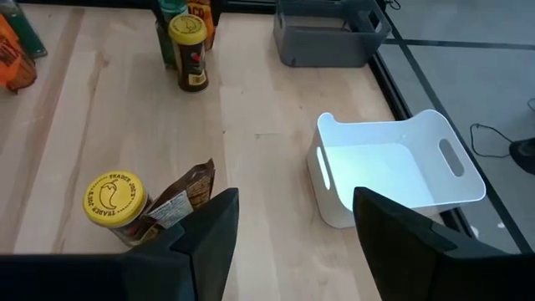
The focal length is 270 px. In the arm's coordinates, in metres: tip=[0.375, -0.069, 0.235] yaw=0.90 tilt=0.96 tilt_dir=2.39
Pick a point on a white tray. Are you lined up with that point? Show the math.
White tray: at (393, 170)
Going straight down, the gripper lands at: (253, 285)
Gap right in the picture ≈ 0.207 m
Gap up in the picture ≈ 0.161 m
Picture right, in the arm's axes = (cos(yaw), sin(yaw)) = (cos(0.90), sin(0.90)) = (0.622, 0.783)
Picture up, in the arm's axes = (-sin(yaw), cos(yaw)) = (-0.783, 0.622)
Move = gap right × picture right + gap up × picture up = 0.207 × (0.622, 0.783) + 0.161 × (-0.783, 0.622) = (0.003, 0.262) m
Goal = tip + move = (0.375, -0.069) + (0.003, 0.262) = (0.378, 0.193) m
Length of the move = √(0.003² + 0.262²) = 0.262 m
Lined up (within 0.02 m)? 0.262 ≥ 0.02, so no
